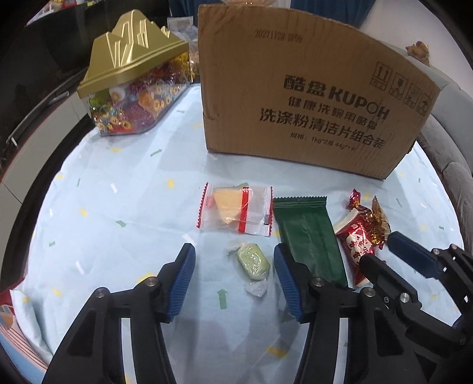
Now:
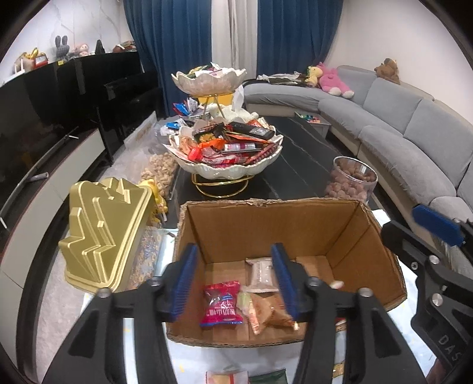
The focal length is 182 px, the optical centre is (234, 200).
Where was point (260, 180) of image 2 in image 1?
hidden
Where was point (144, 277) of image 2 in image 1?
[160, 94]
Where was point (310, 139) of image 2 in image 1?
hidden
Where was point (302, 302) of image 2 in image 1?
on the gripper
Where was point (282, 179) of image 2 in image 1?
hidden
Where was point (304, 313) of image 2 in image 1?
on the gripper
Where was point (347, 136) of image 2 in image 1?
hidden
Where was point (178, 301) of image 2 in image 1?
on the gripper
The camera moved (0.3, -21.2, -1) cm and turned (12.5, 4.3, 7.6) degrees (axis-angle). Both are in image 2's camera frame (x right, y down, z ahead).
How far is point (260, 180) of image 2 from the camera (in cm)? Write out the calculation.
Same point in image 1: hidden, so can't triangulate
Depth ~ 47.8 cm
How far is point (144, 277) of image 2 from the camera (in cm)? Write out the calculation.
Same point in image 1: (160, 94)
Lens distortion: too large to triangulate
Depth ~ 24.6 cm
